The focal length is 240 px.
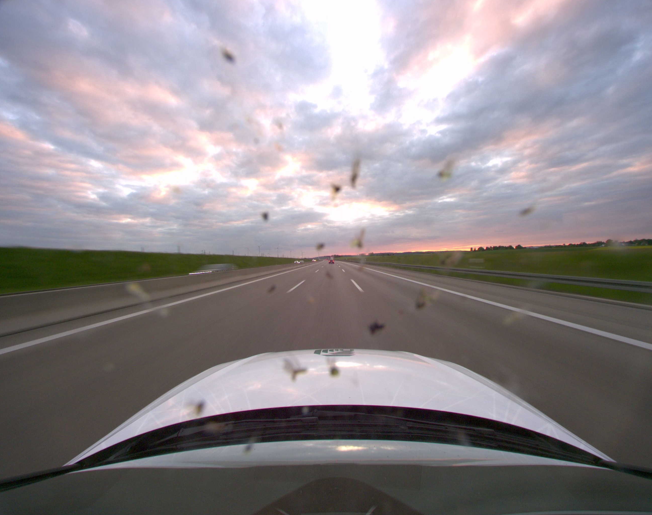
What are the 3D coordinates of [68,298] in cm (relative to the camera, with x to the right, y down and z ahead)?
(-688, 107, 670)

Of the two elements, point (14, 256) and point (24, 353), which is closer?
point (24, 353)

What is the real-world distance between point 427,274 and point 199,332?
66.8 feet

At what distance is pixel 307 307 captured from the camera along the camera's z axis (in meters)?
7.87

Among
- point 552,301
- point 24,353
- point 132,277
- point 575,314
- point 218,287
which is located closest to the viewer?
point 24,353

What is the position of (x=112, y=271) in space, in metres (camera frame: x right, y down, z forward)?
(-28.22, 1.84, 33.09)

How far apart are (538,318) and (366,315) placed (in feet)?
13.5

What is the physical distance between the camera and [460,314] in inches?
255

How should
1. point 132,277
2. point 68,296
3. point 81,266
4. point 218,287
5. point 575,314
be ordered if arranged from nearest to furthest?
point 575,314 < point 68,296 < point 218,287 < point 81,266 < point 132,277

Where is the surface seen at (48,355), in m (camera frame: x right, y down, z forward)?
(-4.70, 1.64, 4.25)

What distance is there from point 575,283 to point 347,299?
8.14m

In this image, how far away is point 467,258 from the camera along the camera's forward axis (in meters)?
22.4

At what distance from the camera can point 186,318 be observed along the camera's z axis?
673cm

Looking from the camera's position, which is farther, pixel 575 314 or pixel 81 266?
pixel 81 266

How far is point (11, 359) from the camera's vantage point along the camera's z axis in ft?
13.4

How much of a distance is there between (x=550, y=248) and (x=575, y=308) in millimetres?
9646

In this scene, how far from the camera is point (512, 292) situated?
10.0m

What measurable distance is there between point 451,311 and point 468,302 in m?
1.88

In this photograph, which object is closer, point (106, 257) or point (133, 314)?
point (133, 314)

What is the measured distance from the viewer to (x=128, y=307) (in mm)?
8365

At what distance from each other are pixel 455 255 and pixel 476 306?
65.3 ft

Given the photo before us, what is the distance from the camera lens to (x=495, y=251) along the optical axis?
17912mm

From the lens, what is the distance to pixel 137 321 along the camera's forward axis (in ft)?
21.8
